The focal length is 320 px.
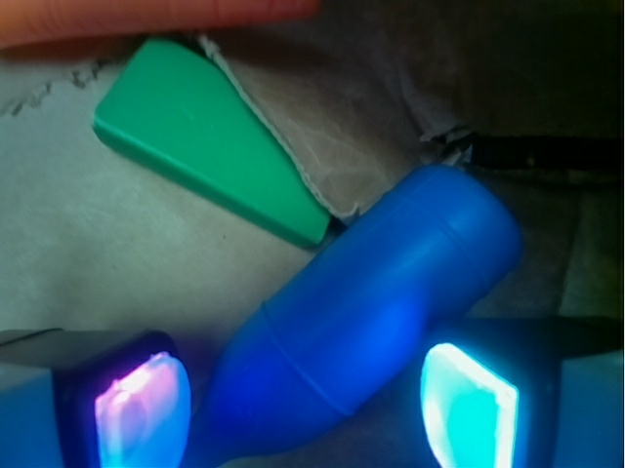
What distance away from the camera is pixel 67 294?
81 mm

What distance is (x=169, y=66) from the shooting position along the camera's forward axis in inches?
2.92

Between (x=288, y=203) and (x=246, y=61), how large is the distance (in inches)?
1.54

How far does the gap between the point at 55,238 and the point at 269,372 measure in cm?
6.6

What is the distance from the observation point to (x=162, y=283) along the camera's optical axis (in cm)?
8.7

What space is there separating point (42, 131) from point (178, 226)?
4.4 cm

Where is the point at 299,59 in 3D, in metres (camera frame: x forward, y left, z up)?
(0.092, -0.001, 0.052)

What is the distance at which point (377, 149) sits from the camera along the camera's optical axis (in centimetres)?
9.9

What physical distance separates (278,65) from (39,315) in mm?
93

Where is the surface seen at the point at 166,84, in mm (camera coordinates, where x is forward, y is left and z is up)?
(74, 31, 36)

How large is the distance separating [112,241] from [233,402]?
52mm

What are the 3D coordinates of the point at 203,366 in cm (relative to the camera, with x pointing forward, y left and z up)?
(8.9, 2.6, -3.6)

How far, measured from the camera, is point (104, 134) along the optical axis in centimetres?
7.2

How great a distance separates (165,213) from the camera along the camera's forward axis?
88 millimetres

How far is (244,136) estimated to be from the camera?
0.08 meters

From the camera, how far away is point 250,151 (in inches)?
3.09

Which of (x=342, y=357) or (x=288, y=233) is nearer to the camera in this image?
(x=342, y=357)

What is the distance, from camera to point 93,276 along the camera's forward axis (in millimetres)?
83

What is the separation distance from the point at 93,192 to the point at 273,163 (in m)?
0.05

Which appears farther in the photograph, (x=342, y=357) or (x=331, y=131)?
(x=331, y=131)
